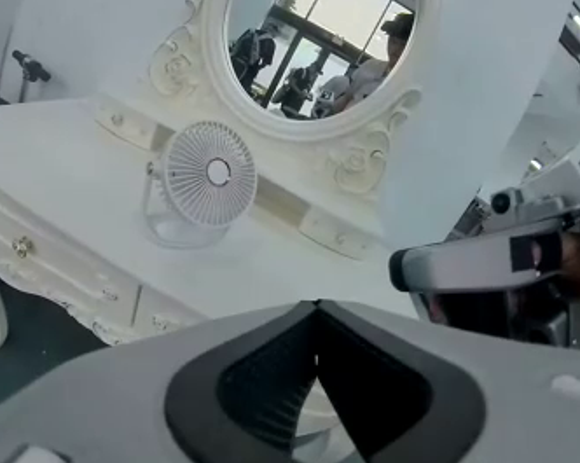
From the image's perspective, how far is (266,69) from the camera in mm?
572

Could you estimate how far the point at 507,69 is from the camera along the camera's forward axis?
0.49m

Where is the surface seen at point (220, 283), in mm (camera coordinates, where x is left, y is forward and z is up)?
(98, 380, -75)

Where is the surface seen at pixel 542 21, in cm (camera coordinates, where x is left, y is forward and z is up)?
(-73.4, 40.1, 57.8)

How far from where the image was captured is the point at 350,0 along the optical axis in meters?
0.47

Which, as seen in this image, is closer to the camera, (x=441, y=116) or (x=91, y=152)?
(x=91, y=152)

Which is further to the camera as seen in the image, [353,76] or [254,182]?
[353,76]

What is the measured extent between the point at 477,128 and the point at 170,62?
845mm

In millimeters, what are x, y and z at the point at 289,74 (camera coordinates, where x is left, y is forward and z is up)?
(10, 574, 384)

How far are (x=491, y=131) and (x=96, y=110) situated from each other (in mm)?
1049

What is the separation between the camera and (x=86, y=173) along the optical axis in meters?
0.40

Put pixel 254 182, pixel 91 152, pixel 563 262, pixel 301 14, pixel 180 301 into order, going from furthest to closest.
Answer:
pixel 301 14
pixel 91 152
pixel 254 182
pixel 180 301
pixel 563 262

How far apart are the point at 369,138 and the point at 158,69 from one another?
568 millimetres

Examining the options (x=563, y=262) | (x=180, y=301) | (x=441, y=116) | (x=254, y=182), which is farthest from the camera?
(x=441, y=116)

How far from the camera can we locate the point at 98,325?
0.41m

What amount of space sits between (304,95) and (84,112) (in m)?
0.56

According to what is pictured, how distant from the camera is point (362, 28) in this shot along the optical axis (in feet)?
1.66

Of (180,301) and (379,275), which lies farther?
(379,275)

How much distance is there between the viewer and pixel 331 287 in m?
0.49

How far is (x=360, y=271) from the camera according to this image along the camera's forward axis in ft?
1.91

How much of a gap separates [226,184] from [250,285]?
155 mm

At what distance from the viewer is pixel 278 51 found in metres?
0.55

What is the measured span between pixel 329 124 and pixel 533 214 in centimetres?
51.9
